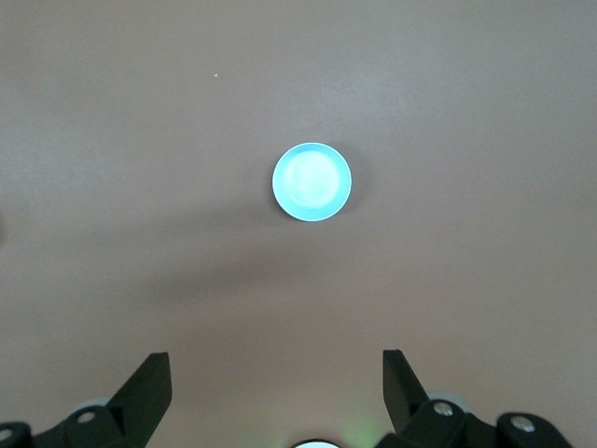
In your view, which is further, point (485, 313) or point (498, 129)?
point (485, 313)

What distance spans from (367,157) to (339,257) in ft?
0.57

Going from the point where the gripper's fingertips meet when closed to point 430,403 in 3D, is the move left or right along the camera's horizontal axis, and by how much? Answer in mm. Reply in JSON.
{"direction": "right", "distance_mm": 50}

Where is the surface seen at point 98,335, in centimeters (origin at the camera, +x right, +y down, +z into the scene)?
(-36.9, 20.1, 65.3)

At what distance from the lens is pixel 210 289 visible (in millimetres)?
633

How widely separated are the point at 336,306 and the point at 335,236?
12.7 cm

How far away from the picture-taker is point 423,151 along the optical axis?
58.0cm

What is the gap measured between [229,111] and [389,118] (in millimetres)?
252

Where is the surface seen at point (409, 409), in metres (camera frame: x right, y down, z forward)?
(0.034, 0.058, 0.113)

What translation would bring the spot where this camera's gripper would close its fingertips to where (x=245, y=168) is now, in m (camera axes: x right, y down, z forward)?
(-0.079, -0.152, 0.425)

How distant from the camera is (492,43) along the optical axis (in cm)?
54.1

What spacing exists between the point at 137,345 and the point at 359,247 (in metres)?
0.44

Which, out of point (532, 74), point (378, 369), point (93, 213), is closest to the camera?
point (532, 74)

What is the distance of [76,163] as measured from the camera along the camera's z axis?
0.59 metres

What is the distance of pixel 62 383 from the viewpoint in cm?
67.2

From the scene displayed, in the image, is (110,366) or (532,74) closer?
(532,74)

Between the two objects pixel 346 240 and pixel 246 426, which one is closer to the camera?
pixel 346 240

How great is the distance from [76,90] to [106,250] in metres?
0.26

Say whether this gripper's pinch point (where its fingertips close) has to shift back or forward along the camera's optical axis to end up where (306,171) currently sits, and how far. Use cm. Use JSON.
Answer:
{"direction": "forward", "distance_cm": 42.1}

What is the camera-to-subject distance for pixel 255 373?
667mm

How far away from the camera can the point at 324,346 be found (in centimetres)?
65.5

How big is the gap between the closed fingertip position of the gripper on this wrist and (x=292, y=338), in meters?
0.51

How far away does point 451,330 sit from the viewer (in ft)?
2.12

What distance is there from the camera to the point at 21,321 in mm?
649

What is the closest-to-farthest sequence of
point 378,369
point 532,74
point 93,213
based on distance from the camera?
point 532,74
point 93,213
point 378,369

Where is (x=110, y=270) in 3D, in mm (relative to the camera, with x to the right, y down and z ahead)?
(-333, 78, 627)

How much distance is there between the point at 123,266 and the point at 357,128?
462 mm
